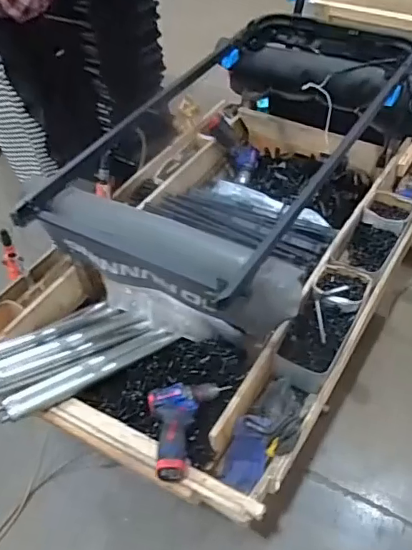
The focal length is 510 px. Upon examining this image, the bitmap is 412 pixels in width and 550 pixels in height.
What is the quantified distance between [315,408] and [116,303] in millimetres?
542

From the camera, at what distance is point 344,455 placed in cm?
153.9

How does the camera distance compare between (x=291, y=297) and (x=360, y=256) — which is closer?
(x=291, y=297)

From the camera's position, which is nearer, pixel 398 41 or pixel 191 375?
pixel 191 375

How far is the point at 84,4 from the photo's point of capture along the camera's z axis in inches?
78.84

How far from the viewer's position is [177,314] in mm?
1186

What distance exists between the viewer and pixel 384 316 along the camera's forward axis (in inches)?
71.60

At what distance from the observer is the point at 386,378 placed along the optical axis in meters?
1.664

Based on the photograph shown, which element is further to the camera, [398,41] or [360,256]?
[398,41]

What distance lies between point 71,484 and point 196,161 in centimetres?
105.2

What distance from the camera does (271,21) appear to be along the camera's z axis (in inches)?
63.52

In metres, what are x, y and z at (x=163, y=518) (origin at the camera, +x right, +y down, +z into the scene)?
(-0.122, 0.707, 1.427)

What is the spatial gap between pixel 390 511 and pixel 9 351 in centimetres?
113.0

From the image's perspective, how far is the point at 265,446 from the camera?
3.234 feet

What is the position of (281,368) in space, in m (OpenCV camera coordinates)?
(0.162, 0.201, 1.071)

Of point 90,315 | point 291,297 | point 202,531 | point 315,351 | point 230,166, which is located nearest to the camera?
point 291,297

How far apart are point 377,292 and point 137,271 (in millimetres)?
566

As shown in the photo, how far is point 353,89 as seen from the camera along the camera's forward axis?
1.456 metres

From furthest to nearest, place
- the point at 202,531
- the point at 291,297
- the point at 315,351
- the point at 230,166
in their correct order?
the point at 230,166 > the point at 202,531 > the point at 315,351 > the point at 291,297

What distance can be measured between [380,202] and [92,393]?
2.925ft

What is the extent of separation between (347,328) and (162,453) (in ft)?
1.560

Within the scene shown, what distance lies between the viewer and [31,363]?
109.0cm

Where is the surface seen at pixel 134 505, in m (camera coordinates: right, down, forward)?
(-0.211, 0.684, 1.468)
